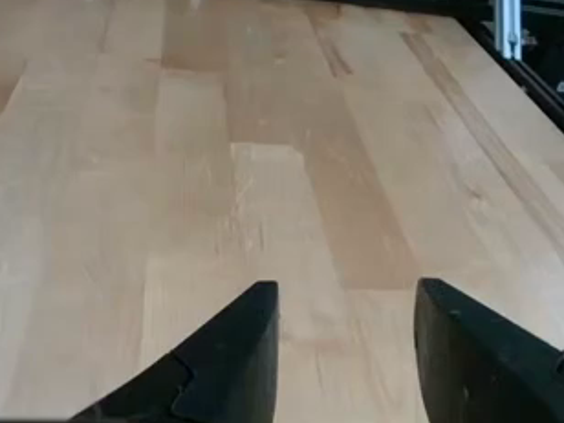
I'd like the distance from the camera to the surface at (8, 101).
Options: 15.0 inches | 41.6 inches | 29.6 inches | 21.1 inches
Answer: 15.0 inches
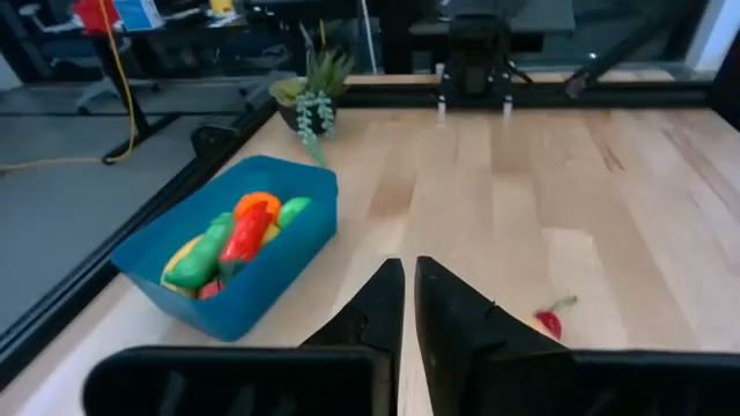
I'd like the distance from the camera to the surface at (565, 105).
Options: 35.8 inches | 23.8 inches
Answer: 23.8 inches
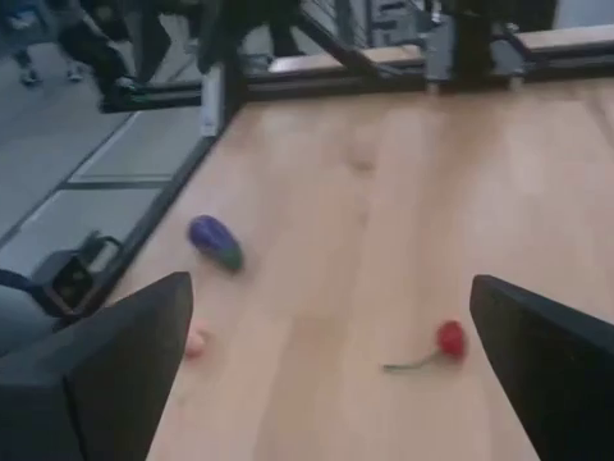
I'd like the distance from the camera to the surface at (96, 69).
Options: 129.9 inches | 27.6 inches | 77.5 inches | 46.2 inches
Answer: 27.6 inches
